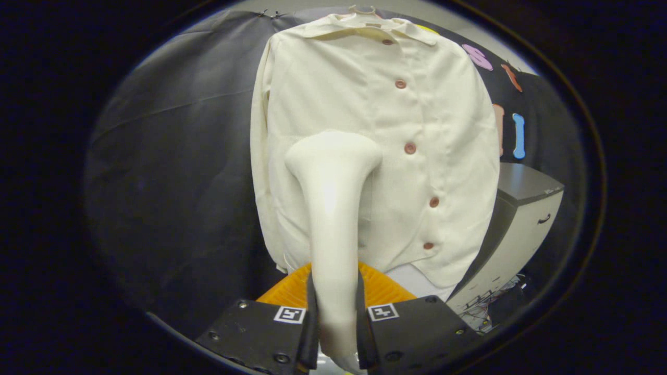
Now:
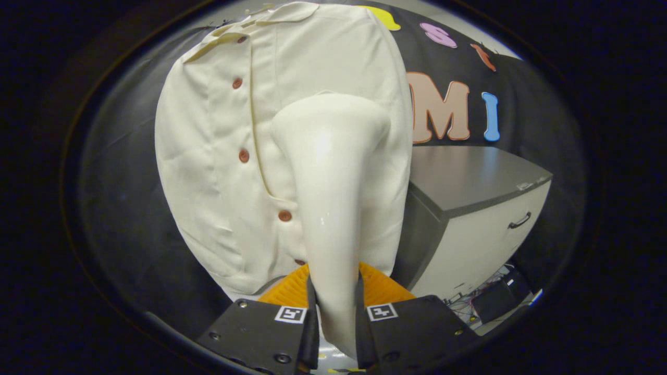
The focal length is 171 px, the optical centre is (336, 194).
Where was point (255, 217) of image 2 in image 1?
[413, 200]
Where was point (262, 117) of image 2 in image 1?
[433, 119]
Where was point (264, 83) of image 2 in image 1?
[431, 93]
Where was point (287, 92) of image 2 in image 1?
[449, 107]
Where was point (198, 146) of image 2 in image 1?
[358, 124]
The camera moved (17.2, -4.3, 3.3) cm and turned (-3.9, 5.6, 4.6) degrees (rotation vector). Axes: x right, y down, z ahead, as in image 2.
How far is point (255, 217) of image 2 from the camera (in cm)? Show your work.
In image 1: (413, 200)
Lens distortion: too large to triangulate
Estimated depth ≈ 17.9 cm
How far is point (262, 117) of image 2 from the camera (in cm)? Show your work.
In image 1: (433, 119)
Lens distortion: too large to triangulate
Estimated depth ≈ 14.3 cm
